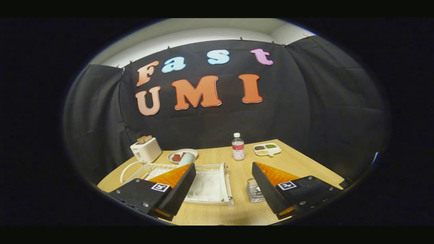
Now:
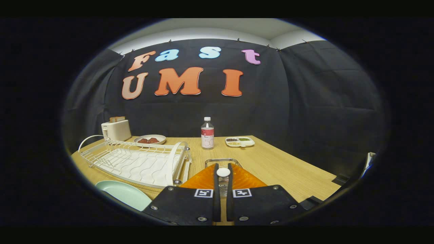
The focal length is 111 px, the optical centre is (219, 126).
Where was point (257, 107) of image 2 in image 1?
[278, 110]
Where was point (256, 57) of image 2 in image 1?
[267, 56]
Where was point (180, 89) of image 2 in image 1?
[200, 101]
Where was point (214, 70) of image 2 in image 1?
[230, 77]
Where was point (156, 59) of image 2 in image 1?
[162, 70]
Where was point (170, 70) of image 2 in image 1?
[183, 81]
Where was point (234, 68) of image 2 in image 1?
[249, 72]
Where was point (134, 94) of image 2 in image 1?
[153, 109]
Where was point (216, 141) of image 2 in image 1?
[246, 150]
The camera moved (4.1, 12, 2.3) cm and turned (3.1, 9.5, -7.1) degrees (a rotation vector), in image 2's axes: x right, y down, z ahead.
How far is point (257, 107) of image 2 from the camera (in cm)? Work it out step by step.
In image 1: (278, 110)
Lens distortion: too large to triangulate
Depth ≈ 80.7 cm
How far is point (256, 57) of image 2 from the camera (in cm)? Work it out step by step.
In image 1: (267, 56)
Lens distortion: too large to triangulate
Depth ≈ 74.3 cm
